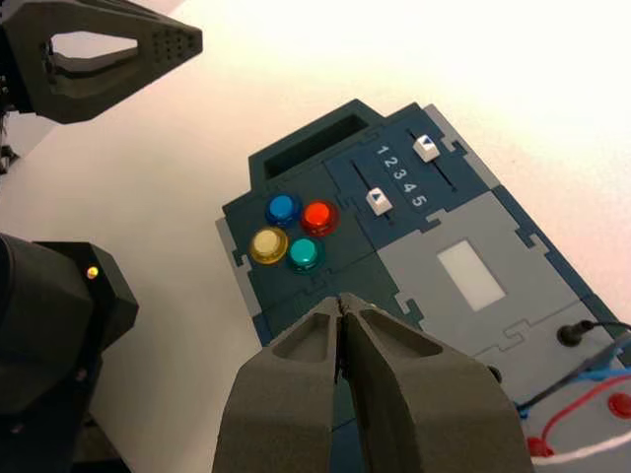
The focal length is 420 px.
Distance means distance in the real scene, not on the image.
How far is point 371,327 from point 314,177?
274 mm

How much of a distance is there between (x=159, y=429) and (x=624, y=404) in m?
0.370

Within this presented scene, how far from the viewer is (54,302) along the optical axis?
0.291 meters

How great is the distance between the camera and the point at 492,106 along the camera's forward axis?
0.457 meters

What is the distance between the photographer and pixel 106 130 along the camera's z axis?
59.8 cm

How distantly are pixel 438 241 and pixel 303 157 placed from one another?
0.517 ft

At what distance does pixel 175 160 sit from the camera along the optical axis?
0.538 m

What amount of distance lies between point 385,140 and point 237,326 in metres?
0.229

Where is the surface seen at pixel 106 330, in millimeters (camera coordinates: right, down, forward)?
(-163, 74, 324)

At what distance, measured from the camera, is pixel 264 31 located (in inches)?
23.81

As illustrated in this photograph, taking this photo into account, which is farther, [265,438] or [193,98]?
[193,98]

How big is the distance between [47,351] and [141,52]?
0.218 m

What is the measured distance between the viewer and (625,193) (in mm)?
383

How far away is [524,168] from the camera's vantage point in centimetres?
41.7

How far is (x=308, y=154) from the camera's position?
0.403m

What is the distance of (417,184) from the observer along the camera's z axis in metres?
0.340

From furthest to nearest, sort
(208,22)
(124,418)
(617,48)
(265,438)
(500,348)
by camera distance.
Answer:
(208,22) > (617,48) > (124,418) > (500,348) > (265,438)

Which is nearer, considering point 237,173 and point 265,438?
point 265,438

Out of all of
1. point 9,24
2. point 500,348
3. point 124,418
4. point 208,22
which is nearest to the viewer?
point 9,24

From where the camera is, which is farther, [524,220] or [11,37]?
[524,220]

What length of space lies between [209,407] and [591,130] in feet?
1.508

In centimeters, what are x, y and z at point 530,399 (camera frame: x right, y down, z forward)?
(13.3, 10.1, 25.8)

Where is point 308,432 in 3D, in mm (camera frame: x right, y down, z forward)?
(-1, 32, 69)
